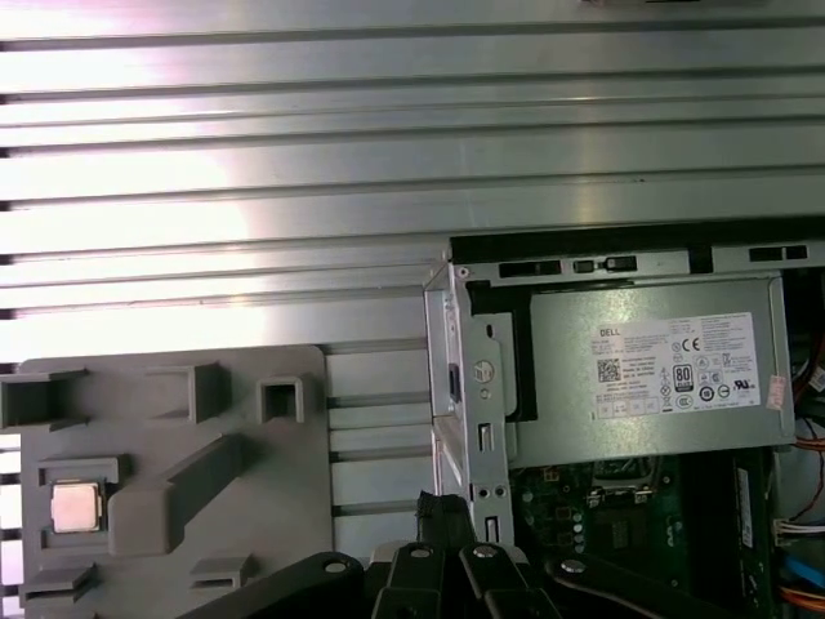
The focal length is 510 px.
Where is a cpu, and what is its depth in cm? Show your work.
Location: (76, 507)
Opposite edges: (76, 481), (76, 531)
Span in pixels = 531 - 481 = 50 px
True span ≈ 3.4 cm
Depth = focal length · true span / span in pixels = 510 · 3.4 / 50 = 34.7 cm
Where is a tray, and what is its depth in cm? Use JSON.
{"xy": [259, 517], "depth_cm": 36.6}
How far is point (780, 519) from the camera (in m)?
0.378
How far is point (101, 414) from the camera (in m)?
0.363
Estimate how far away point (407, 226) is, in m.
0.385
